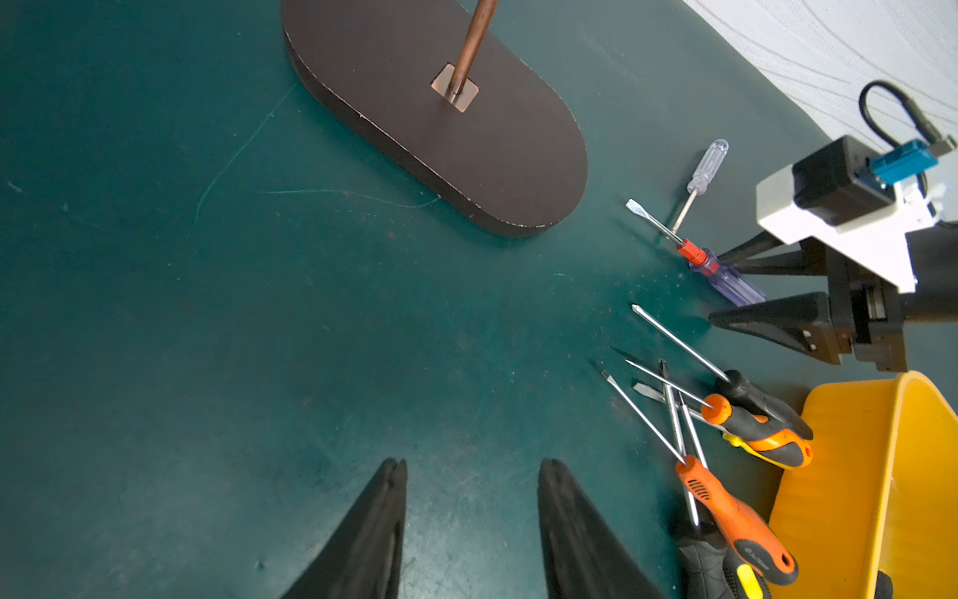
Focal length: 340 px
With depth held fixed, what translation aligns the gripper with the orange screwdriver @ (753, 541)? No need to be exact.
Right 166 millimetres / down 126 millimetres.
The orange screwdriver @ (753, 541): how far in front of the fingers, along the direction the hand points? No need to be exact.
52 millimetres.
